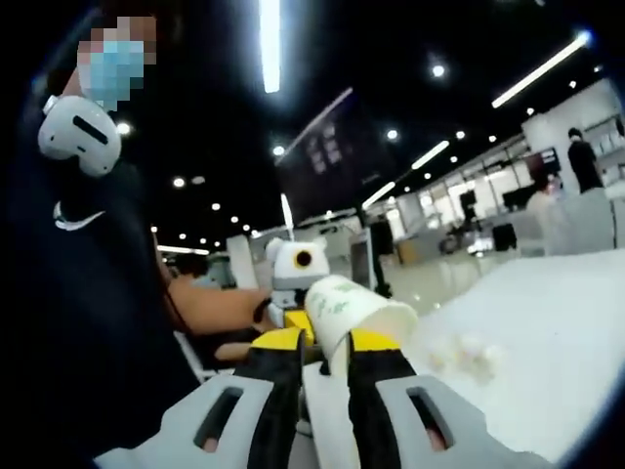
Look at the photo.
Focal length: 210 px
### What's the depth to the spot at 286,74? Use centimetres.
161.3 cm

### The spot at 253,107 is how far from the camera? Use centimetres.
195.2 cm

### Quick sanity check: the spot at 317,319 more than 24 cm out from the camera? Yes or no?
no

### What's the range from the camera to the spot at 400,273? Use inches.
197.7 in

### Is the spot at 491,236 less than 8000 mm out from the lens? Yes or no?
yes

